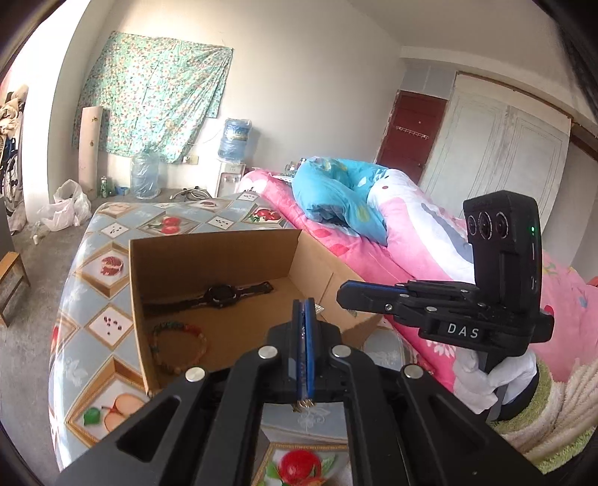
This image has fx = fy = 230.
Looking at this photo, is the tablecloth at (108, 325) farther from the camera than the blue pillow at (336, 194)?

no

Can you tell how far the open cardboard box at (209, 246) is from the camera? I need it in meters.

0.333

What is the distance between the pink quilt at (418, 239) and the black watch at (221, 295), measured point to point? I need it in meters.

0.488

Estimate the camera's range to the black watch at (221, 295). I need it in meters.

0.353

